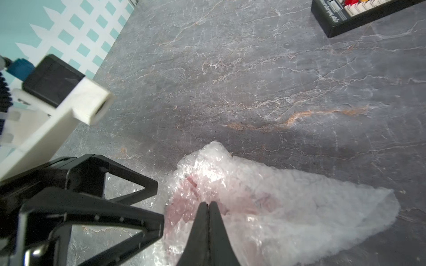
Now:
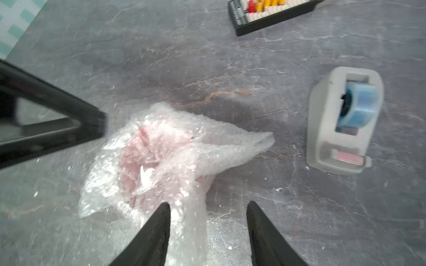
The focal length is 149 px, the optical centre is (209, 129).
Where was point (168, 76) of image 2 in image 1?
[235, 93]
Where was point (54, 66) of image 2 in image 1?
[123, 88]
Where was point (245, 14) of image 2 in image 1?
[344, 8]
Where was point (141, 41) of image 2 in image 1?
[203, 57]
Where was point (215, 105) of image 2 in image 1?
[305, 130]
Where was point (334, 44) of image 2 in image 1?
out of view
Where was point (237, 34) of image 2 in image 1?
[329, 36]
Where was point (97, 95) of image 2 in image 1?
[160, 116]
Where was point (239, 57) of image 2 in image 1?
[336, 65]
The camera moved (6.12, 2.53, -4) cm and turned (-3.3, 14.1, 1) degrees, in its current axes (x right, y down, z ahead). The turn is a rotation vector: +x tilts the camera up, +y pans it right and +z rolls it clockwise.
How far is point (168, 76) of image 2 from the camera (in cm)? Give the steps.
Match in image 1: (235, 93)
Lens distortion: small
Corrected for the turn = (235, 93) rotated by (3.3, -14.1, -1) degrees = (197, 84)
Parallax in x = 197 - 168 = 29 px
Pixels from centre = 197 - 209 = -12 px
Depth = (focal length * move right - pixels from centre * move ahead) / parallax = (149 * 6.12 - (-12) * (-4)) / 29 = (911.88 - 48) / 29 = 863.88 / 29 = 29.8 cm
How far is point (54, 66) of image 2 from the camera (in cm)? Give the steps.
Match in image 1: (123, 88)
Lens distortion: small, but non-square pixels can throw off triangulation
Depth by eye ~ 36.0 cm
